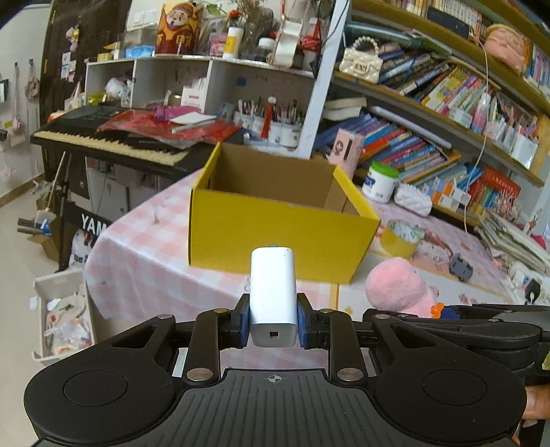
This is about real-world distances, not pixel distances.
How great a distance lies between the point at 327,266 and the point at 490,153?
873mm

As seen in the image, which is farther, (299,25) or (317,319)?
(299,25)

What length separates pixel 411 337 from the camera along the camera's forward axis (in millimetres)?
79

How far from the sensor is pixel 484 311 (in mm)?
153

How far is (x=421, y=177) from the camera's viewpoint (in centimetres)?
79.3

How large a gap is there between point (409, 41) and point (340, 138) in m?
0.418

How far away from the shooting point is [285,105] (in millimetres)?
978

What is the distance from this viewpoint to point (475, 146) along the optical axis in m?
0.738

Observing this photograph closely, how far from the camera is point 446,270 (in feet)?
1.606

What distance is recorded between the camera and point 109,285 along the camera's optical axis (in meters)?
0.398

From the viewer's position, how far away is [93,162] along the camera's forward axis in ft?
3.650

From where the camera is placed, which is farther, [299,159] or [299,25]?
[299,25]

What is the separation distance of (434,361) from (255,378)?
0.052 meters

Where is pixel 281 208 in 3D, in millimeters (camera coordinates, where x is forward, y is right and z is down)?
(295, 6, -33)

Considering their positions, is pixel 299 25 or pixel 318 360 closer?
pixel 318 360

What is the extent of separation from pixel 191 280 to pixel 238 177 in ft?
0.791

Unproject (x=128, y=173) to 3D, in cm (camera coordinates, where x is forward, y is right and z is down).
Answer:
(107.0, -71.6, -30.7)

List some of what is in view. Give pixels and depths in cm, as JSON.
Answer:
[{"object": "white plug charger", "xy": [273, 292], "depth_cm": 13.1}, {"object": "keyboard piano", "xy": [113, 139], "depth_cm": 66.0}, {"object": "open yellow cardboard box", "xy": [275, 237], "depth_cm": 31.9}, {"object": "white bin", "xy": [64, 320], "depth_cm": 79.0}]
